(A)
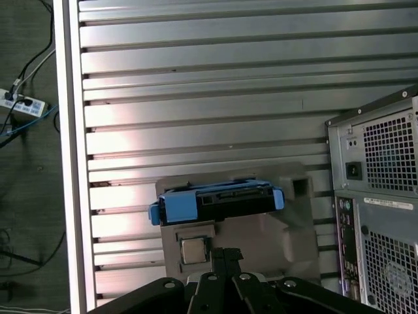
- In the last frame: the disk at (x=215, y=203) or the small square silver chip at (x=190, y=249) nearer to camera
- The disk.
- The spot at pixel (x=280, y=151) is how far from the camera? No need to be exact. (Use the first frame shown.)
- 38 cm.
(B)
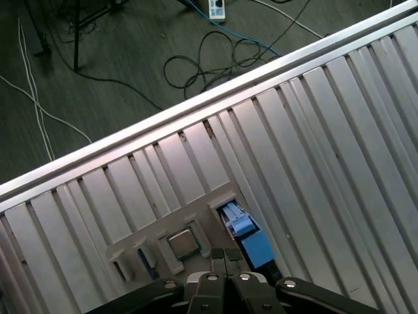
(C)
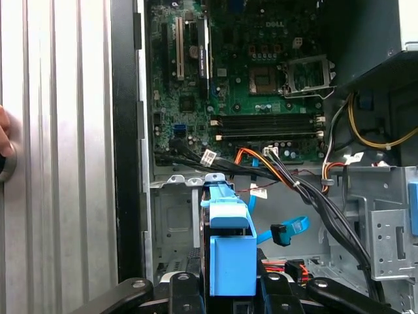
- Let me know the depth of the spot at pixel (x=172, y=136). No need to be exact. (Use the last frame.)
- 36 cm.
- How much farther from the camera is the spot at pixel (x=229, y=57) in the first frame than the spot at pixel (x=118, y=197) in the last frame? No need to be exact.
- 18 cm.
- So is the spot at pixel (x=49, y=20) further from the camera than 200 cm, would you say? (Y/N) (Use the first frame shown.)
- N.
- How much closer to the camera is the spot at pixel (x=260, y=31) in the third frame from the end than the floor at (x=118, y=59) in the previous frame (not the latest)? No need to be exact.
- 82 cm.
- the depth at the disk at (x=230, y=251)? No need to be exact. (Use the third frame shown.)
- 11 cm.
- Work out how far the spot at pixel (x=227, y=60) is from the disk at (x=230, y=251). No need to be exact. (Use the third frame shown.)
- 32 cm.
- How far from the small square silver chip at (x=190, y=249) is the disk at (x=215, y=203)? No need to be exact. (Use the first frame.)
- 16 cm.
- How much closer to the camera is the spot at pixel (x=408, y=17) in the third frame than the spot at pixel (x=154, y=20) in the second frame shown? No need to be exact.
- 99 cm.
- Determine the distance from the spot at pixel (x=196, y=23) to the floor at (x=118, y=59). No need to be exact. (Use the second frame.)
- 41 cm.
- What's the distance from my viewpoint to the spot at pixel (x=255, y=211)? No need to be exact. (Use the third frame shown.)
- 38 cm.
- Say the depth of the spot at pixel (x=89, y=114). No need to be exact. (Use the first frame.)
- 38 cm.
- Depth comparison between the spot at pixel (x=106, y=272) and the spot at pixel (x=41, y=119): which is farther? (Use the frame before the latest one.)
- The spot at pixel (x=41, y=119).
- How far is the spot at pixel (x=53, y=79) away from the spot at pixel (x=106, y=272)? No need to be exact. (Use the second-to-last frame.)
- 114 cm.
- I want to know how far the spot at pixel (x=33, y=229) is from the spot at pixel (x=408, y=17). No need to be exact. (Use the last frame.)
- 52 cm.
